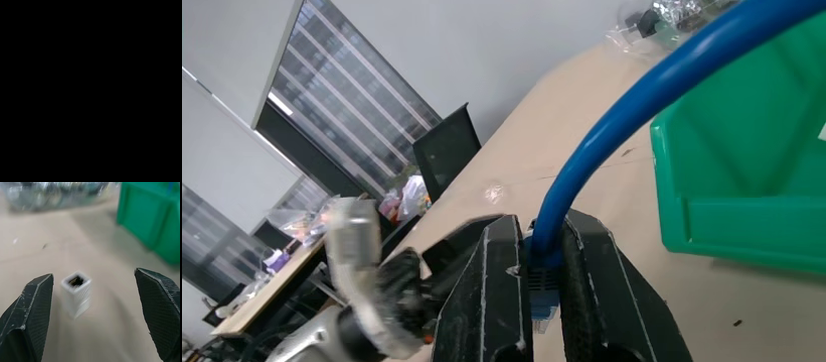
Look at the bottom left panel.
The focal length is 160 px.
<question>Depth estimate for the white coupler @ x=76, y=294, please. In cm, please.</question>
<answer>11.1 centimetres</answer>
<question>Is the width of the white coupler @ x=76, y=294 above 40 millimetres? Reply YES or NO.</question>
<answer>NO</answer>
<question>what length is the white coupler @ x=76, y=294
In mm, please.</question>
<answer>39 millimetres</answer>
